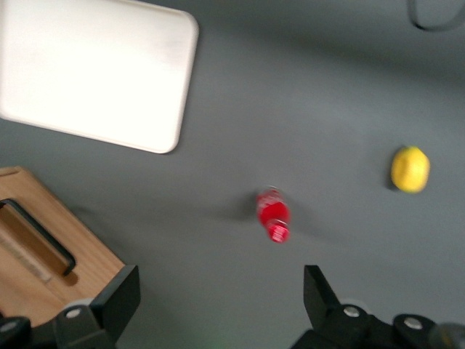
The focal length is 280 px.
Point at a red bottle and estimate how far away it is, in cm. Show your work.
Pixel: (273, 212)
Endpoints: (261, 223), (288, 208)
Span in pixels = sqrt((288 - 261)^2 + (223 - 208)^2) = 31 px
True span: about 5.3 cm
Depth = focal length * true span / span in pixels = 280 * 5.3 / 31 = 47.9 cm
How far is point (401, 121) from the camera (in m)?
0.544
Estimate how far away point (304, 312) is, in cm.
63.0
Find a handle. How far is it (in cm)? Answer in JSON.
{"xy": [65, 254], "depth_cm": 48.1}
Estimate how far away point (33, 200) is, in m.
0.548
